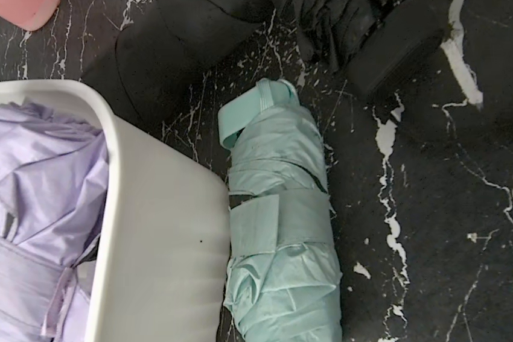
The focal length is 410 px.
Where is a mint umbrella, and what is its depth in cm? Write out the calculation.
Location: (277, 242)
Edges: (230, 228), (331, 226)
Span in pixels = sqrt((331 - 230)^2 + (228 - 226)^2) = 101 px
Actual span: about 5.8 cm
Distance = focal length * actual span / span in pixels = 410 * 5.8 / 101 = 23.5 cm
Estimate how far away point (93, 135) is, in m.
0.205
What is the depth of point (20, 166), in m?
0.193
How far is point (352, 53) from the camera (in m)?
0.231
